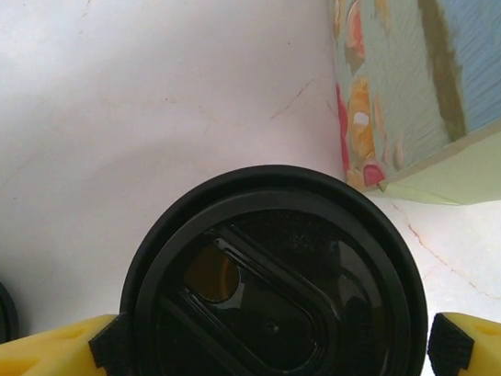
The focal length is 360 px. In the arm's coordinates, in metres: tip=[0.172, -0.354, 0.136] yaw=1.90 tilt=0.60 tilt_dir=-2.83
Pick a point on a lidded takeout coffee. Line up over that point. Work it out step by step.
Lidded takeout coffee: at (274, 294)
Spot straight below the gripper: (278, 324)
Error right in the image ≈ -0.001 m
Error up in the image ≈ 0.009 m
Image right, in the arm's axes = (cos(yaw), sin(yaw)) = (cos(1.90), sin(1.90)) = (-0.323, 0.946)
Image up, in the arm's axes = (-sin(yaw), cos(yaw)) = (-0.946, -0.323)
Move = error right × image right + error up × image up = -0.001 × (-0.323, 0.946) + 0.009 × (-0.946, -0.323) = (-0.008, -0.004) m
New position = tip + move = (0.172, -0.354) + (-0.008, -0.004) = (0.164, -0.358) m
Length of the move = √((-0.008)² + (-0.004)²) = 0.009 m
Already lined up (within 0.02 m)? 0.009 < 0.02, so yes
